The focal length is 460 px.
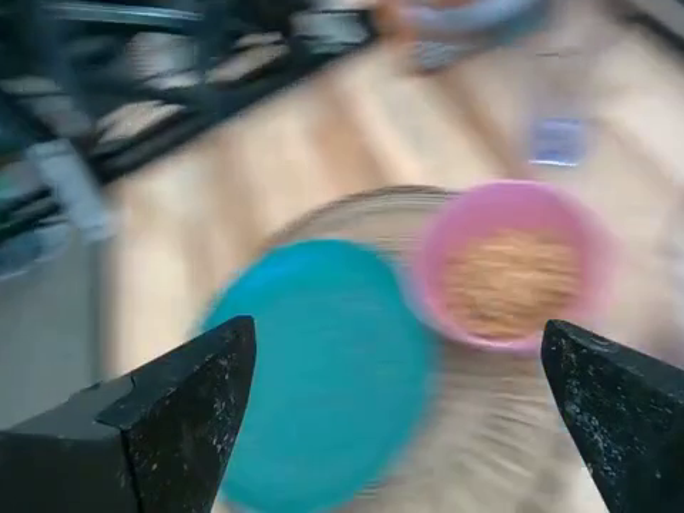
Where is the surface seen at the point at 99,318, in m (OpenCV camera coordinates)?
(-0.323, 0.083, 0.621)

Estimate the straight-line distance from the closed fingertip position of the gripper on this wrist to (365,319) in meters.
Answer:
0.346

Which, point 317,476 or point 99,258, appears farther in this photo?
point 99,258

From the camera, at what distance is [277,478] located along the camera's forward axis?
0.397m

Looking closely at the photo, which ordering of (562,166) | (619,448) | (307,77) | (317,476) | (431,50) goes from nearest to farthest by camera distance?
(619,448)
(317,476)
(562,166)
(431,50)
(307,77)

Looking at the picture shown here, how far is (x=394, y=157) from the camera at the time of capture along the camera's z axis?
1.880 ft

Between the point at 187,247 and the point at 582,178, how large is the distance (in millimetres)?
488

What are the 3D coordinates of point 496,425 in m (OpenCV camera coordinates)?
(0.128, 0.140, 0.373)

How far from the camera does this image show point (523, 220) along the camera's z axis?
0.413 metres

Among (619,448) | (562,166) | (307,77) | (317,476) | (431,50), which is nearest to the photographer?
(619,448)

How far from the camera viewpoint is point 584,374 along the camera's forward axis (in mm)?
87

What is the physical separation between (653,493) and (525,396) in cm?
32.8

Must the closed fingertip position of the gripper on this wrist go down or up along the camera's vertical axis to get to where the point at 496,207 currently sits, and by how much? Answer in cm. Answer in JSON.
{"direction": "up", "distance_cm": 6.4}

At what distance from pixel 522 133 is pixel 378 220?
0.634ft

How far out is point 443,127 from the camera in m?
0.568

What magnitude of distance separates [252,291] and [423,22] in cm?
39.5

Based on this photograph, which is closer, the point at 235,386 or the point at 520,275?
the point at 235,386

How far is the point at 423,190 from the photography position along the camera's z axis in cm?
52.5

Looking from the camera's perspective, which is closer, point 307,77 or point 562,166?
point 562,166

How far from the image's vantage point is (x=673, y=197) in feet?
1.372

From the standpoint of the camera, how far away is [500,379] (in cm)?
38.7

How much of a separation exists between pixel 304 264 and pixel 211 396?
0.416 metres

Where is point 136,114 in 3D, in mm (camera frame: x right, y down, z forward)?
(-358, -247, 814)

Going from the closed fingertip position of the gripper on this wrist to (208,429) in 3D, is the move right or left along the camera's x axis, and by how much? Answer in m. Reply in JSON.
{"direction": "left", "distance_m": 0.038}

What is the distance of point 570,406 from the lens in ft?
0.305

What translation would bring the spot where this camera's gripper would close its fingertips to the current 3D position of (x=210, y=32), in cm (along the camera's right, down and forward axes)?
(-10.9, -18.0, 22.3)

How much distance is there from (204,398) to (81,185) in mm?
728
